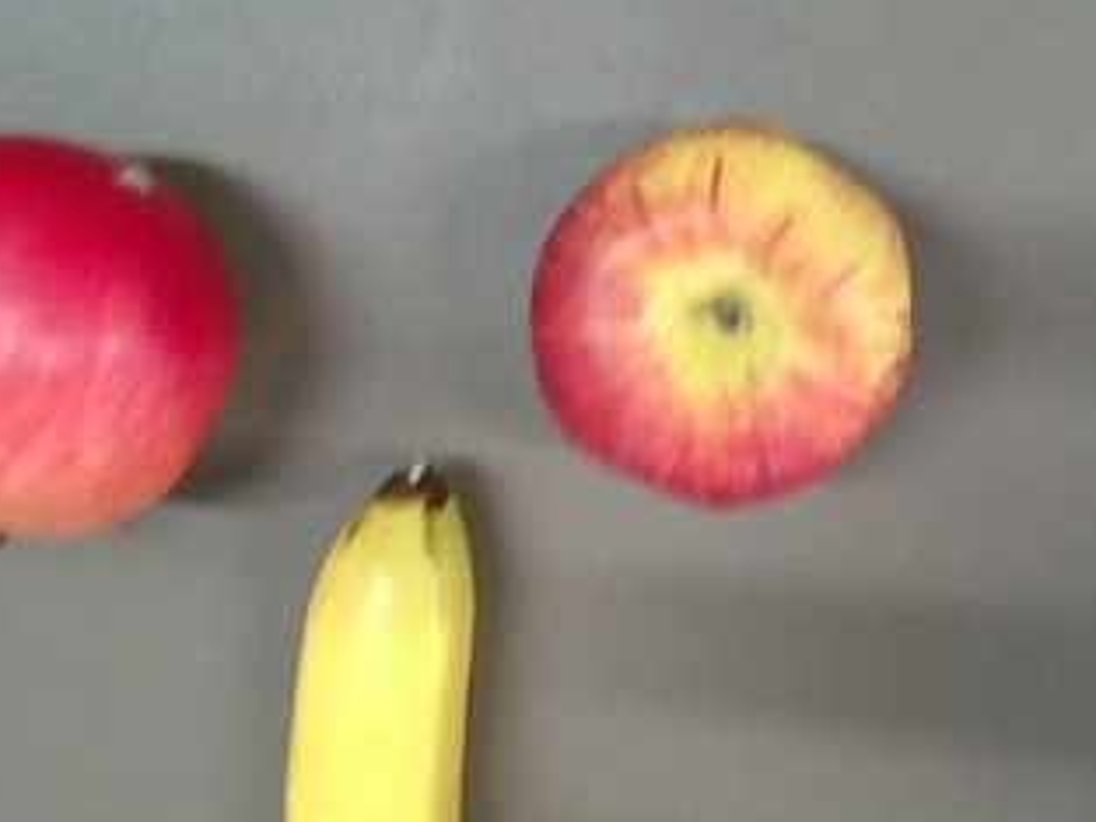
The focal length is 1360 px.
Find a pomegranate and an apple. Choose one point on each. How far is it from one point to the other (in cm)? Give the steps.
Pomegranate: at (22, 323), depth ≈ 24.1 cm
Apple: at (723, 330), depth ≈ 24.3 cm
Gap across the image ≈ 12.5 cm
Depth gap = 24.3 - 24.1 = 0.2 cm
Total distance = sqrt(gap across the image^2 + depth gap^2) = sqrt(12.5^2 + 0.2^2) = 12.5 cm
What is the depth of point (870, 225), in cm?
24.4
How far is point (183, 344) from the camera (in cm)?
25.8
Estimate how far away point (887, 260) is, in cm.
24.5
